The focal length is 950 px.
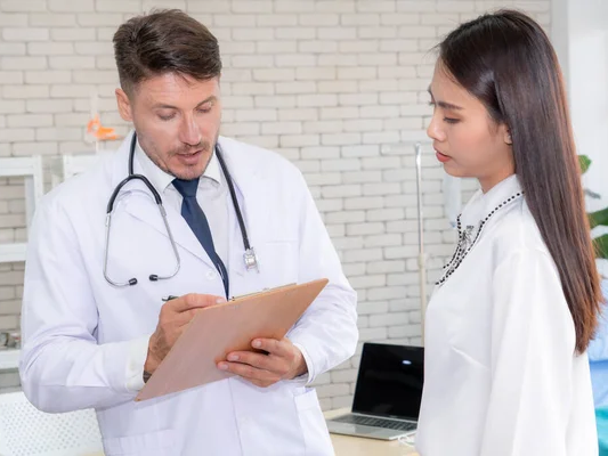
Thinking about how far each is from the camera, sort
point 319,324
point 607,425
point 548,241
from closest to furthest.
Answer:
point 548,241
point 319,324
point 607,425

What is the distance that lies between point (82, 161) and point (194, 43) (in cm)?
254

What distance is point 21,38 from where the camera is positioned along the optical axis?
5212 millimetres

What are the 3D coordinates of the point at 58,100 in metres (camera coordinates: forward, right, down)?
(5.29, -1.36, -0.71)

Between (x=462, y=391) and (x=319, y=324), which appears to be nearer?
(x=462, y=391)

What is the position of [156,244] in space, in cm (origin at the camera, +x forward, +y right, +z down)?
(215, -33, 4)

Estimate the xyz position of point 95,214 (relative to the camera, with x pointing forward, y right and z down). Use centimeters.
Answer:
(214, -47, -3)

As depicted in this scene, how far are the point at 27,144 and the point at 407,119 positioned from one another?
2.33 m

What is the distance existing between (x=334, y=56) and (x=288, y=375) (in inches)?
160

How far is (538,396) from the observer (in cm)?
155

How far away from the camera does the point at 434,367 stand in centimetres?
167

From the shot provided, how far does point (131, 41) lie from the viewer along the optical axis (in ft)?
6.91

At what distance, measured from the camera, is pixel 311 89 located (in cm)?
581

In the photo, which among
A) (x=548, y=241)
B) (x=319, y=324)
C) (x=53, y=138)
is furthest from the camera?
(x=53, y=138)

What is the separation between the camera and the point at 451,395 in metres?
1.65

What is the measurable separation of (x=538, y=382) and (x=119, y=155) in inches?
45.3

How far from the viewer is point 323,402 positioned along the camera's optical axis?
19.3ft

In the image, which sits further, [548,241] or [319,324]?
[319,324]

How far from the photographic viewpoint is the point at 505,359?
155 centimetres

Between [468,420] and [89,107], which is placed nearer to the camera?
[468,420]

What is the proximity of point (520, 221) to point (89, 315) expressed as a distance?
1002 millimetres

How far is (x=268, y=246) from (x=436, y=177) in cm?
408

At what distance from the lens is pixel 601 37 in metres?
6.14
